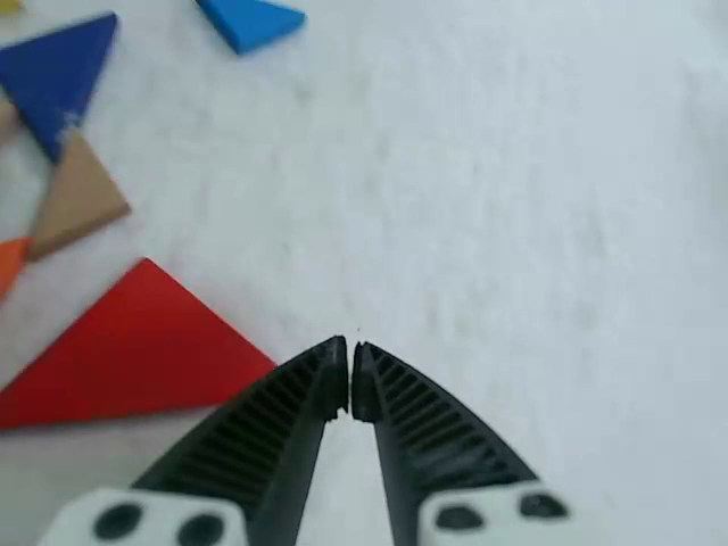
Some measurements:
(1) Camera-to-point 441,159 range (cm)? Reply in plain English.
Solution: 23 cm or so.
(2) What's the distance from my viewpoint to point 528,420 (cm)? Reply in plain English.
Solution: Approximately 20 cm.
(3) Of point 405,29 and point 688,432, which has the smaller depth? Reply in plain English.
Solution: Closer: point 688,432
